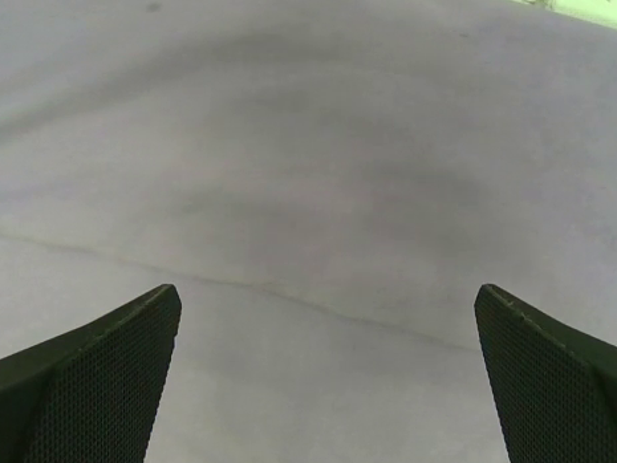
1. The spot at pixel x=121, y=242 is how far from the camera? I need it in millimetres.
232 millimetres
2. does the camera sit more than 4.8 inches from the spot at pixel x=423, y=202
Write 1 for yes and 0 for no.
1
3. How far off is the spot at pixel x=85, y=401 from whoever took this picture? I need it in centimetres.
9.5 centimetres
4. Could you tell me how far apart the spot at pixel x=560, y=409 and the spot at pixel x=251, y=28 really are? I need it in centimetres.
17.0 centimetres
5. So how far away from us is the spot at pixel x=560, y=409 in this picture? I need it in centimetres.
9.3 centimetres
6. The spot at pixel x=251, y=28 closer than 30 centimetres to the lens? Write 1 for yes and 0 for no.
1
